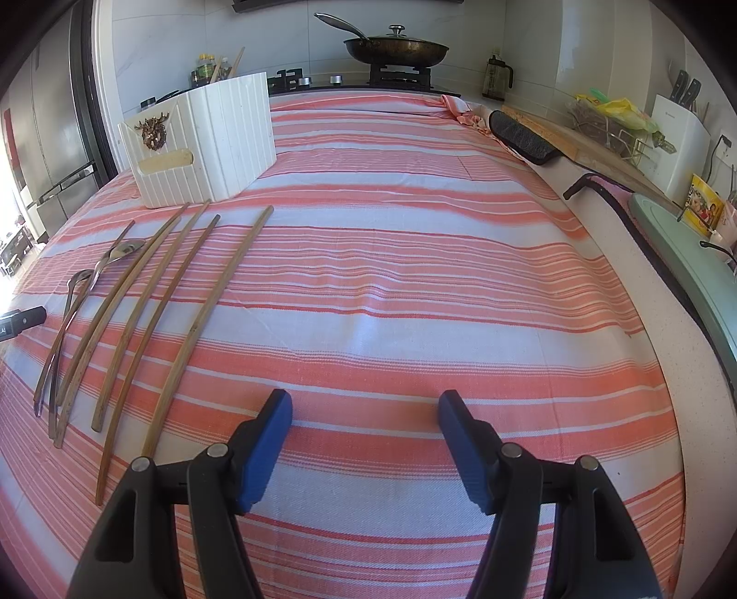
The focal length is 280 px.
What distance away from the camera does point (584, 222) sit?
0.200m

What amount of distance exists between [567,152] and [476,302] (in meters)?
0.240

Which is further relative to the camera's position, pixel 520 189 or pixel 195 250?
pixel 520 189

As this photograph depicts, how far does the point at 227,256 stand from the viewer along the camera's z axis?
0.609 ft

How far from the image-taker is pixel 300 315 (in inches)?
5.94

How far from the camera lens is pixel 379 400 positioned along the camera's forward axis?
121mm

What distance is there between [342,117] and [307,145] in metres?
0.206

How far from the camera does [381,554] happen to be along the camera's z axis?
7.8 cm

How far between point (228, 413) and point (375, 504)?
0.076 meters

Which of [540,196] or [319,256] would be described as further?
[540,196]

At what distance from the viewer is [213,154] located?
20.3 cm

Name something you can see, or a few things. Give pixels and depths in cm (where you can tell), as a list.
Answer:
- chopsticks (201, 320): 14.7 cm
- green tray (691, 267)
- lidded pan (395, 48)
- knife block (681, 138)
- cutting board (594, 152)
- black brush (523, 138): 29.9 cm

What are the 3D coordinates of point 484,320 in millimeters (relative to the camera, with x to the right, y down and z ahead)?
(67, 1, 147)

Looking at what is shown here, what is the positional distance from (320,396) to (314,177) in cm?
22.9

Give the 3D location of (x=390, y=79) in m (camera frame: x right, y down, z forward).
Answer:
(0.080, -0.705, 0.610)

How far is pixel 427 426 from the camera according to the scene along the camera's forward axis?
0.113 meters

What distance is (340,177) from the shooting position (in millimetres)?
259

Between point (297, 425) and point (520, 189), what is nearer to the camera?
point (297, 425)
